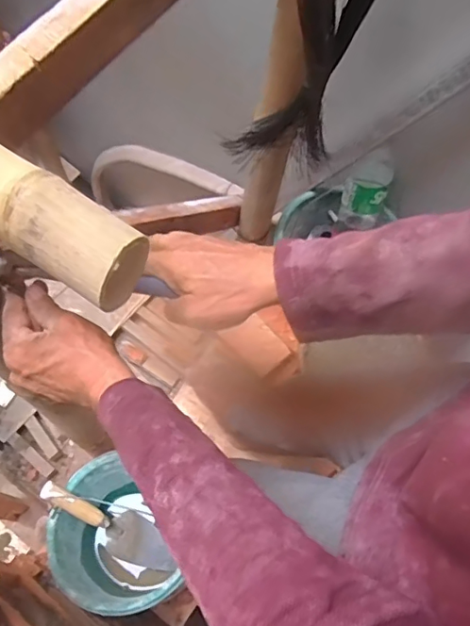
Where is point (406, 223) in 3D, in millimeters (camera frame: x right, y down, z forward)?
(119, -58, 406)

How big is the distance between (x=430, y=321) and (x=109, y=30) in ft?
1.242

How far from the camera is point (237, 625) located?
28.0cm

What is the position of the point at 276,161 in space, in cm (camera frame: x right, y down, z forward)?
(6.3, -24.6, 97.0)

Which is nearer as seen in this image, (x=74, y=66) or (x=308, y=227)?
(x=74, y=66)

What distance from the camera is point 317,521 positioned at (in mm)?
523

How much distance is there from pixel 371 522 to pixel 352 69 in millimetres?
749

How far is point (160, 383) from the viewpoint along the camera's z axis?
69.03 inches

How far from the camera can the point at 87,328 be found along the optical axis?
412mm

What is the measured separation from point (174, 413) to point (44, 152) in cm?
147.5

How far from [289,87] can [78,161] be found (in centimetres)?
138.6

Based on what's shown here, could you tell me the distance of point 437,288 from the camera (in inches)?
15.21

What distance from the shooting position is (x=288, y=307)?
0.416 meters

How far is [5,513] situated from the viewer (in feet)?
4.059

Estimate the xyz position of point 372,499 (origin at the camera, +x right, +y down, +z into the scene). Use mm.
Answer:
(118, 167, 457)

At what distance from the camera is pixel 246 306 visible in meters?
0.413

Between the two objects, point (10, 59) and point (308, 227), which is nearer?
point (10, 59)

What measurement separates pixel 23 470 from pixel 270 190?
116.7 centimetres

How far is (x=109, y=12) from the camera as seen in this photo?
499 mm

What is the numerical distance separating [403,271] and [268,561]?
0.218 metres
